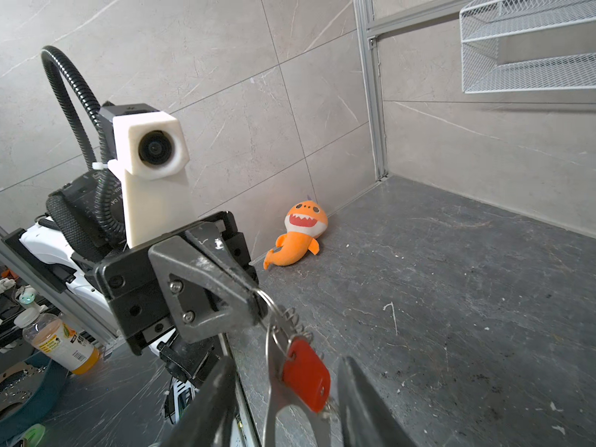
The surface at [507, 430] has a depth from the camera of 343 mm.
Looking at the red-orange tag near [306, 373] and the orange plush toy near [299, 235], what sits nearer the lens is the red-orange tag.
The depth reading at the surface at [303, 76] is 717 mm.
